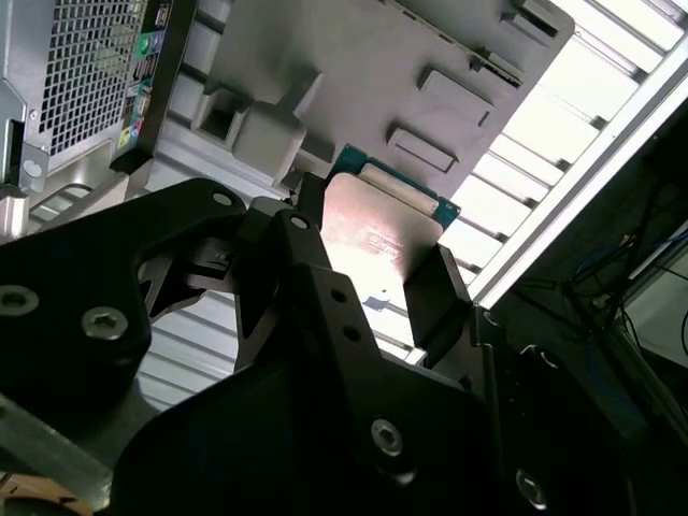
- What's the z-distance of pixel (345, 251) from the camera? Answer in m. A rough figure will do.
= 0.15
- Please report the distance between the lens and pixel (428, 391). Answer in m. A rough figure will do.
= 0.08
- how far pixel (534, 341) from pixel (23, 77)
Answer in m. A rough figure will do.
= 1.61
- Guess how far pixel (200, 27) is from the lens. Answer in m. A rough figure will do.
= 0.31
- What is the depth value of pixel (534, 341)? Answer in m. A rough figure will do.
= 1.51
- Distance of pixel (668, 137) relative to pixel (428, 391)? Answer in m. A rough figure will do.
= 1.39
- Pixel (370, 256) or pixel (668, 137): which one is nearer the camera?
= pixel (370, 256)
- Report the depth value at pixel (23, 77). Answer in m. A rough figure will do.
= 0.18
